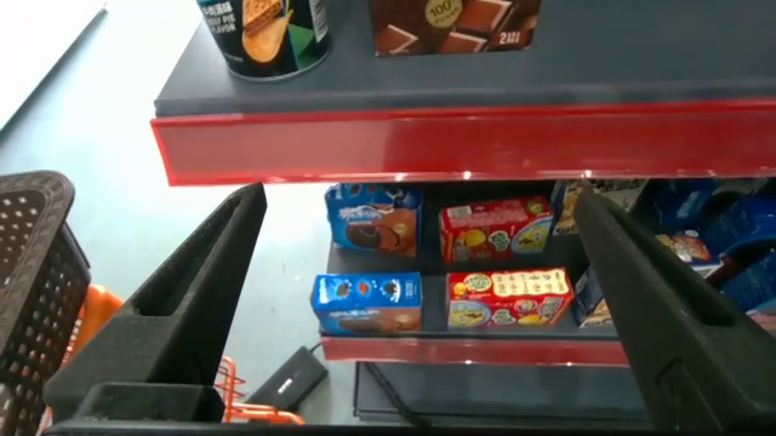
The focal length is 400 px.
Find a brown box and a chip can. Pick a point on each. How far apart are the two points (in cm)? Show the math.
Brown box: at (418, 26), depth ~ 21.1 cm
Chip can: at (270, 32), depth ~ 20.3 cm
Difference in the image plane ~ 7.7 cm
Depth difference = 21.1 - 20.3 = 0.8 cm
Straight-line distance = sqrt(difference in the image plane**2 + depth difference**2) = sqrt(7.7**2 + 0.8**2) = 7.7 cm
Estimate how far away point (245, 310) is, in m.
1.181
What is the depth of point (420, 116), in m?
0.206
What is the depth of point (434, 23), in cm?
21.0
